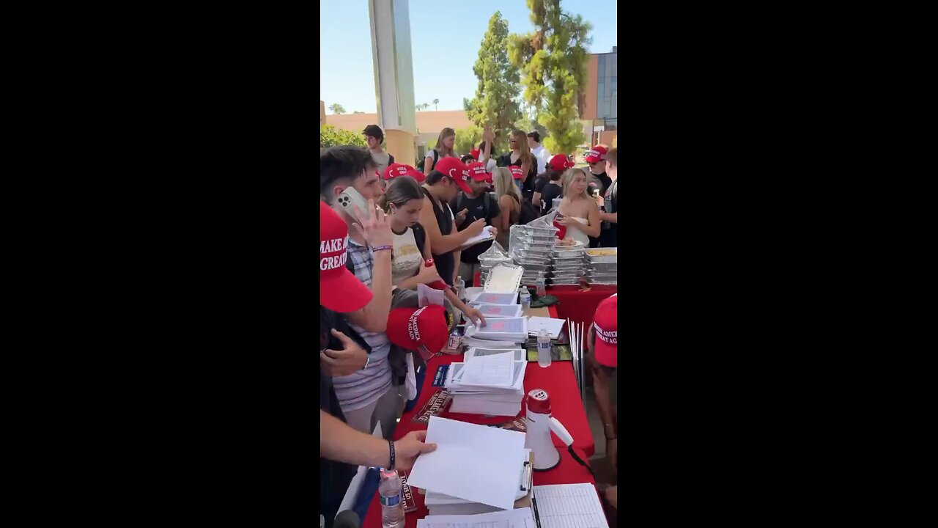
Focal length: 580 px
The breadth of the pile of documents @ (471, 463) is about 0.8 ft.
The pile of documents @ (471, 463) lies at a distance from the red baseball cap @ (337, 266) of about 1.8 ft.
The woman holding paper @ (414, 241) is at a depth of 8.2 ft.
In this photo, of the red baseball cap @ (337, 266) and the person holding smartphone @ (375, 276), the more distant one is the person holding smartphone.
The distance separating the clear water bottle @ (391, 499) and the person holding smartphone @ (375, 276) is roughly 2.1 ft.
